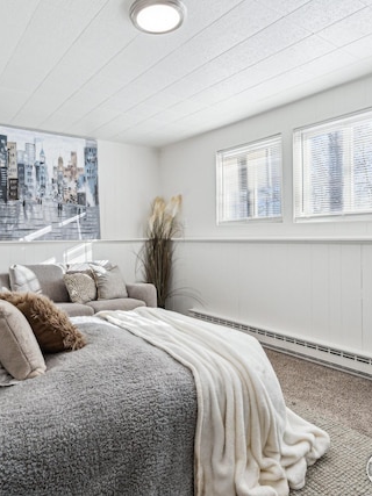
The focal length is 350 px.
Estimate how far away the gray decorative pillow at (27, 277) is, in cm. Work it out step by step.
Edges: (9, 281), (39, 281)
Actual size: about 28.3 cm
Size in pixels = 39 - 9 = 30 px
Distance from the camera = focal length * actual size / size in pixels = 350 * 28.3 / 30 = 330.2 cm
